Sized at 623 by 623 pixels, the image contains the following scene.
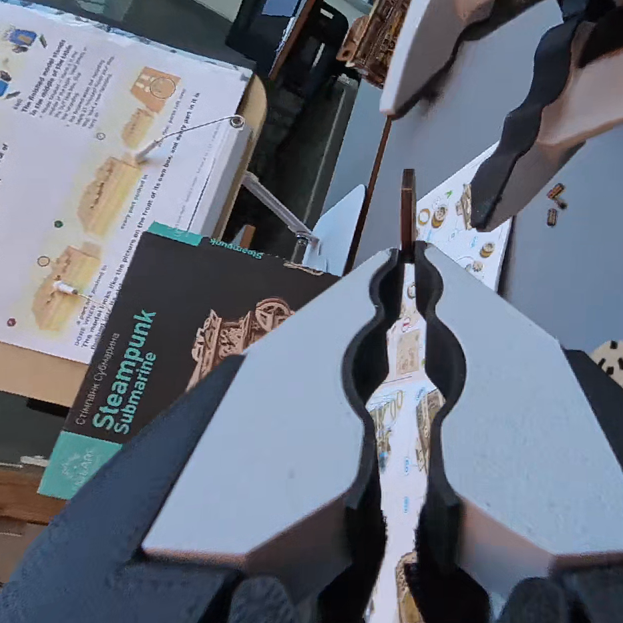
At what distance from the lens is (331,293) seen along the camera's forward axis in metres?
0.113

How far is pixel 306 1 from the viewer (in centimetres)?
220.2

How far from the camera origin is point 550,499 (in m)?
0.066

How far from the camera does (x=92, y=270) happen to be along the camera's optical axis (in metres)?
0.482

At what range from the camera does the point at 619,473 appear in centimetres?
6.7

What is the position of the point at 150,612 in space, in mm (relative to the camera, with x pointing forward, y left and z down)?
(64, 16, 33)

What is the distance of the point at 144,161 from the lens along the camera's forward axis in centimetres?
50.4

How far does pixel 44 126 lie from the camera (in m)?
0.511

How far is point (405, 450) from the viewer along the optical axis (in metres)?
0.297

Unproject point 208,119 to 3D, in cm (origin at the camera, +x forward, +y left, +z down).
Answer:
(51.0, 8.6, -17.4)

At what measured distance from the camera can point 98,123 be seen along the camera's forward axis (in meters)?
0.513

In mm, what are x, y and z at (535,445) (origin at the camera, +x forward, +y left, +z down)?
(73, -33, 19)
